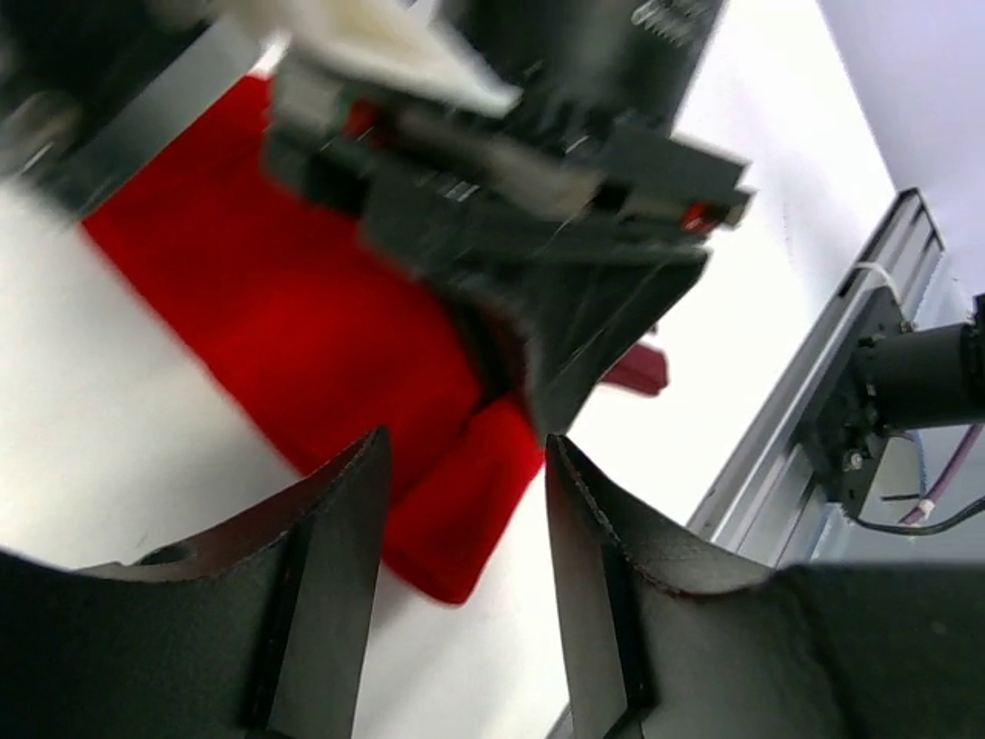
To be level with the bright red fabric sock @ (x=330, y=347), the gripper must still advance 4 centimetres.
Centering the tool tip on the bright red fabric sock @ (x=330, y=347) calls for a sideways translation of 4 centimetres left.
